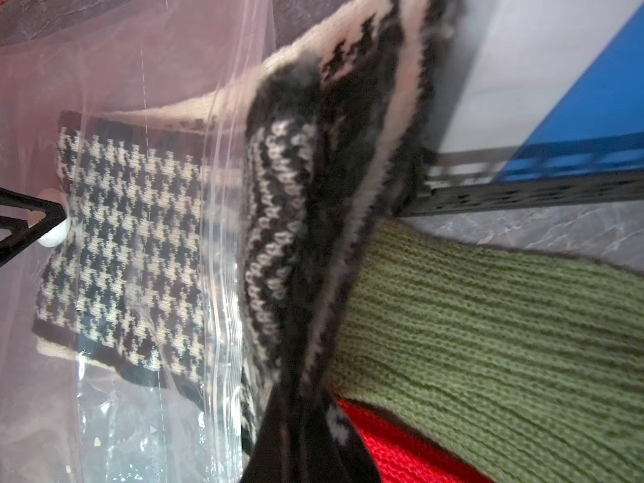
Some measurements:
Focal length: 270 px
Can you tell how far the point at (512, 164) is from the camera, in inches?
5.9 in
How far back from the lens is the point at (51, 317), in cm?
25.2 cm
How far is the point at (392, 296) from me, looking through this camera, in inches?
7.9 in
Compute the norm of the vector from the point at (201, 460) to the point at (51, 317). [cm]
20.4 cm
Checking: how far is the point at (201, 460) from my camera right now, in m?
0.224 m
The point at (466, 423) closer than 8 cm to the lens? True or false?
false
